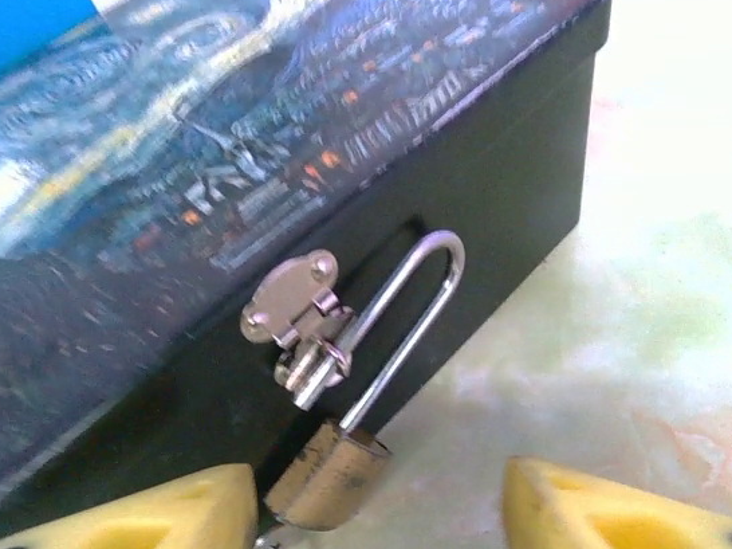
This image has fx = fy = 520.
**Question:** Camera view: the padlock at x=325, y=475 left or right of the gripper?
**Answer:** left

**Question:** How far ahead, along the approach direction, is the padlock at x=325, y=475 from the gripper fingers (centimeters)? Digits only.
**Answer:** 2.7

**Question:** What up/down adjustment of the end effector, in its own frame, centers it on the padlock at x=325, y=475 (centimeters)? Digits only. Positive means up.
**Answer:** -2.5

